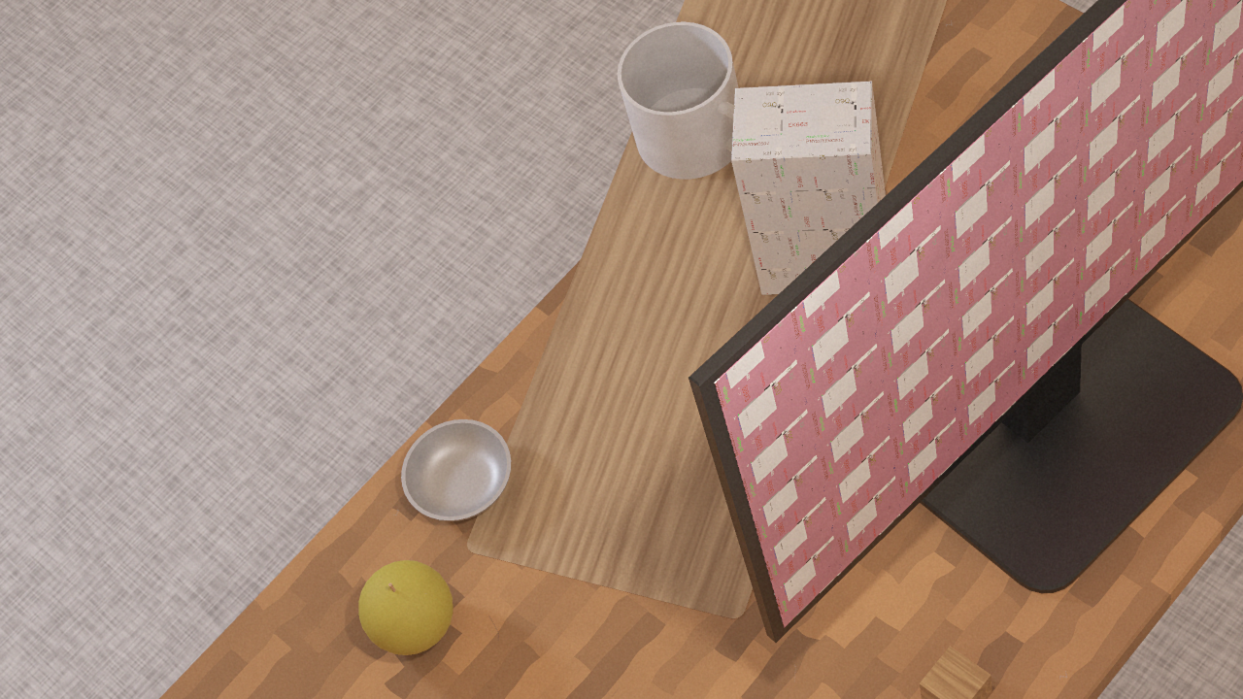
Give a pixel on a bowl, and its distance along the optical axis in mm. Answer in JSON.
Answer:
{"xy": [456, 470], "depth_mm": 1522}

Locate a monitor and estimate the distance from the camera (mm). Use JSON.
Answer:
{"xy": [996, 324], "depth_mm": 1240}

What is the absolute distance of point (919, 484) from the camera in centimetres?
131.1

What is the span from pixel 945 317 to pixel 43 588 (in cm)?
137.9

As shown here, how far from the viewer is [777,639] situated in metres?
1.300

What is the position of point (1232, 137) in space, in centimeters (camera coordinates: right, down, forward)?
(39.9, -13.9, 133.4)

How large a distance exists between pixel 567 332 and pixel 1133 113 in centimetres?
52.3

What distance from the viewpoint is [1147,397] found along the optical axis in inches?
56.93

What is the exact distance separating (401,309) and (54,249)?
46.3 centimetres

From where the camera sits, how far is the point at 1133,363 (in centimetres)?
146.1

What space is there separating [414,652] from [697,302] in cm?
34.7

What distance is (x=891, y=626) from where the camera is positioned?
1.405m

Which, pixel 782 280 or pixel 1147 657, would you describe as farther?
pixel 1147 657

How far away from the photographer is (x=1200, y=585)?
201.6 centimetres

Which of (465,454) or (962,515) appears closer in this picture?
(962,515)

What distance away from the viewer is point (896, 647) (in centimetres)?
139.7

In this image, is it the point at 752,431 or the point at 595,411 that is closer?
the point at 752,431

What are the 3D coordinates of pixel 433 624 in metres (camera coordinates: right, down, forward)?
(-0.131, 0.191, 1.420)

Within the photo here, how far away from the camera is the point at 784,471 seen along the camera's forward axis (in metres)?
1.147
